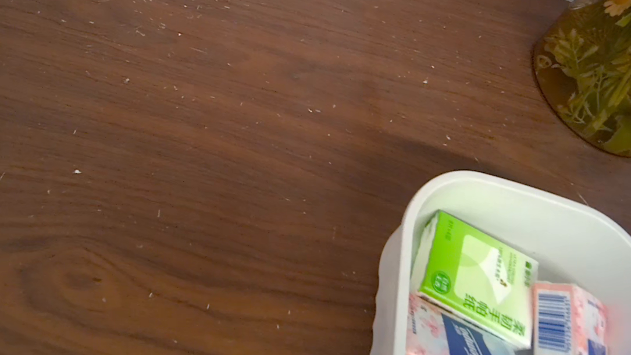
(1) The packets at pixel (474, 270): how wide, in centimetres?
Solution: About 7cm
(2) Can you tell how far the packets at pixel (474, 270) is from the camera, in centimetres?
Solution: About 24cm
